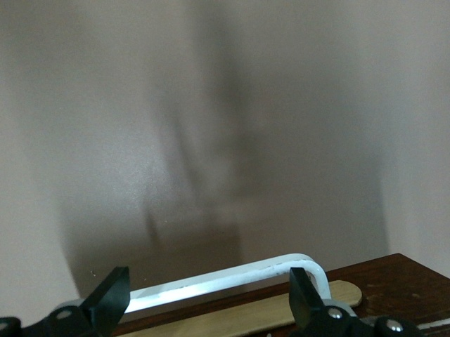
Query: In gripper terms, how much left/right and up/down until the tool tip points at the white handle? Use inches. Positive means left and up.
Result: (0.4, -0.2)
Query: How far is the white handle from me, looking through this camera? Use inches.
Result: 6.3
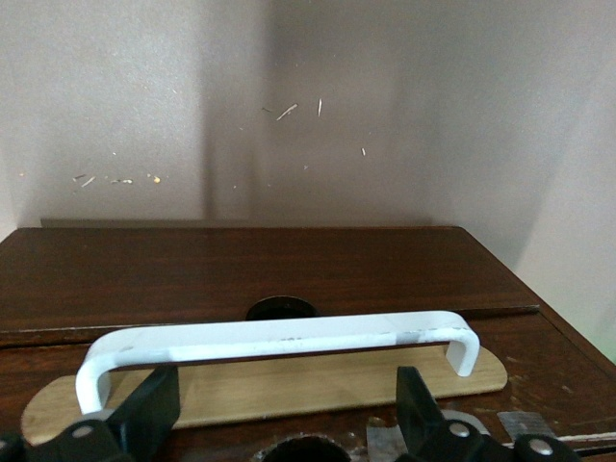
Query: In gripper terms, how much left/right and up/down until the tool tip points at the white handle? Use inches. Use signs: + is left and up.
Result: (0.9, 1.0)
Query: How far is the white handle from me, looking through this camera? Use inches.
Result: 5.4
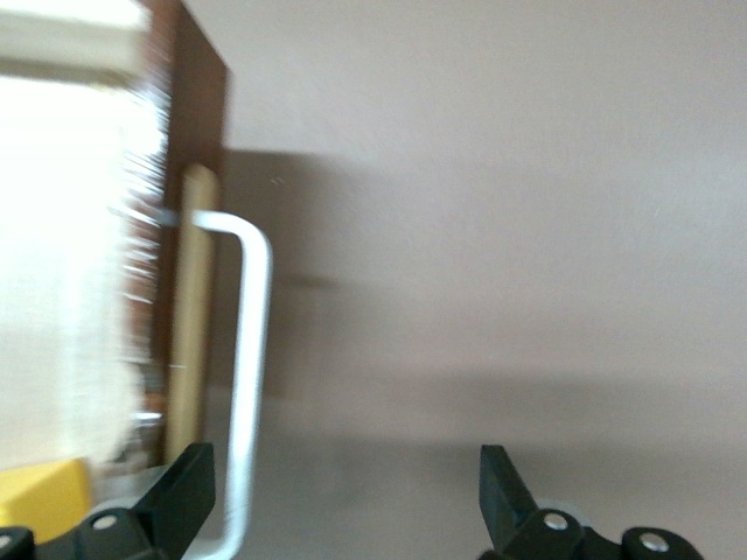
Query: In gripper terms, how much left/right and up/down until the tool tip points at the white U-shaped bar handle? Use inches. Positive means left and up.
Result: (1.9, 3.0)
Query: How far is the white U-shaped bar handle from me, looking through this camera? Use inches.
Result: 8.5
